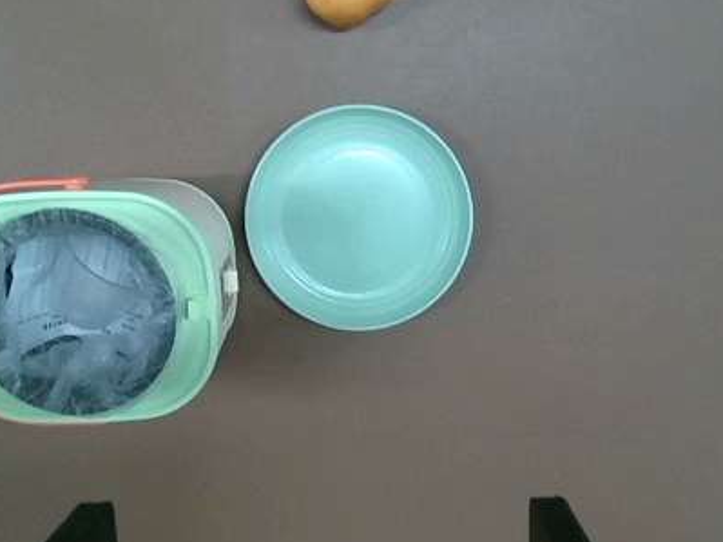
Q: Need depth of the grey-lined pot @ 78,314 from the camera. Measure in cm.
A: About 45.4 cm
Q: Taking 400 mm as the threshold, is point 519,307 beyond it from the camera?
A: Yes
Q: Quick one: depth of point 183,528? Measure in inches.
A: About 27.2 in
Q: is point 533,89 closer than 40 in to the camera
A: Yes
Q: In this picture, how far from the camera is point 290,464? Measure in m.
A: About 0.679 m
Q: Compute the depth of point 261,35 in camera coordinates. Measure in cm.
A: About 59.5 cm
